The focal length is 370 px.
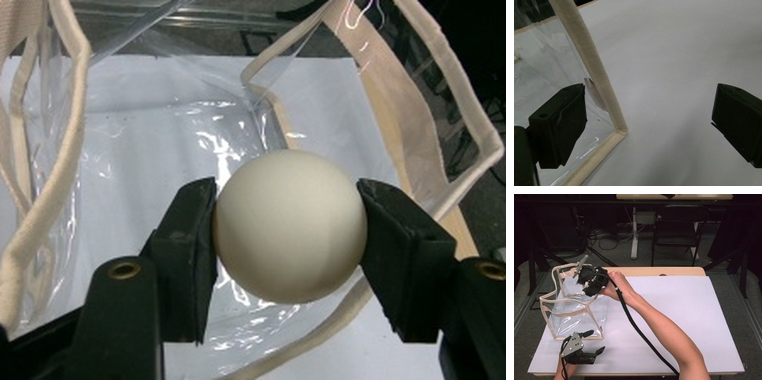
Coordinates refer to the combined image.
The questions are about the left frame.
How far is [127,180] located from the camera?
0.323 meters

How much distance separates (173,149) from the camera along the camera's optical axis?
0.346 meters

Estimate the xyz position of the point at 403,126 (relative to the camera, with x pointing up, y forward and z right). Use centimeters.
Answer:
(4.7, 26.9, 11.1)

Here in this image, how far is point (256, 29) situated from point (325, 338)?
1.419 metres

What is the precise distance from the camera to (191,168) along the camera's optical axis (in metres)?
0.345

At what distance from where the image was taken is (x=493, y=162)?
16.8 centimetres

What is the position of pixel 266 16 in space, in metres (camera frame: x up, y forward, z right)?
(0.676, 1.420, 0.053)

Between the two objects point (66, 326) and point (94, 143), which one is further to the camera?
point (94, 143)

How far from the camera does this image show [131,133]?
33.9 centimetres

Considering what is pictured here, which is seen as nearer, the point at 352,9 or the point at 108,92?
the point at 352,9

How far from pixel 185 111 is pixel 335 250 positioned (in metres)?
0.308

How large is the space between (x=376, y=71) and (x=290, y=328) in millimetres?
225

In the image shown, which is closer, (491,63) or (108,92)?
(108,92)

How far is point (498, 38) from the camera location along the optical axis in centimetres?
126.3

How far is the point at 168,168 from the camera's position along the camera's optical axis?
13.31 inches

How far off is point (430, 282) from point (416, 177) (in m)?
0.178

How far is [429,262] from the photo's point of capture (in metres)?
0.071
